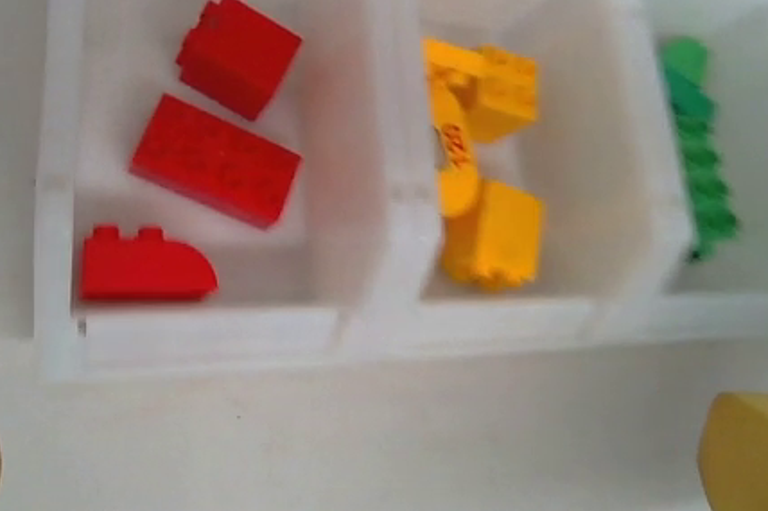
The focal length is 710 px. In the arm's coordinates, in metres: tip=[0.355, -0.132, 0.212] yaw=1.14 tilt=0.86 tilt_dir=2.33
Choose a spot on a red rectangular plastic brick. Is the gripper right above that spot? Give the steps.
Red rectangular plastic brick: pixel (192, 153)
Where the gripper would land: (139, 424)
Offset right in the image ≈ 0.009 m
Offset up in the image ≈ 0.102 m
Image right, in the arm's axes = (cos(yaw), sin(yaw)) = (cos(1.14), sin(1.14)) = (0.418, 0.909)
Image up, in the arm's axes = (-sin(yaw), cos(yaw)) = (-0.909, 0.418)
Move = offset right × image right + offset up × image up = 0.009 × (0.418, 0.909) + 0.102 × (-0.909, 0.418) = (-0.089, 0.051) m
Goal = tip + move = (0.355, -0.132) + (-0.089, 0.051) = (0.266, -0.081) m
Distance to move = √((-0.089)² + 0.051²) = 0.103 m
Lined up (within 0.02 m)? 0.103 ≥ 0.02, so no
